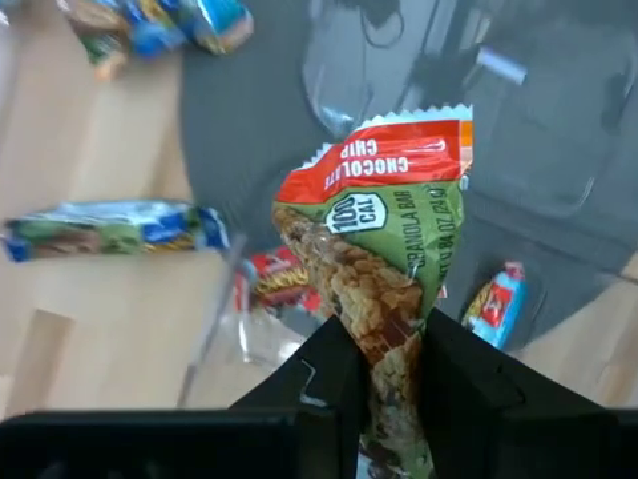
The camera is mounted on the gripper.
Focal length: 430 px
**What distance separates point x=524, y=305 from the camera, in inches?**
13.2 inches

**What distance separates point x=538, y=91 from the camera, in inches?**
12.1 inches

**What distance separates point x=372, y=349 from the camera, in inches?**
3.0 inches

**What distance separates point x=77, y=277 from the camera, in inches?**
11.7 inches

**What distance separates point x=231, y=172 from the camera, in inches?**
11.6 inches

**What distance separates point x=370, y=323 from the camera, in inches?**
3.0 inches

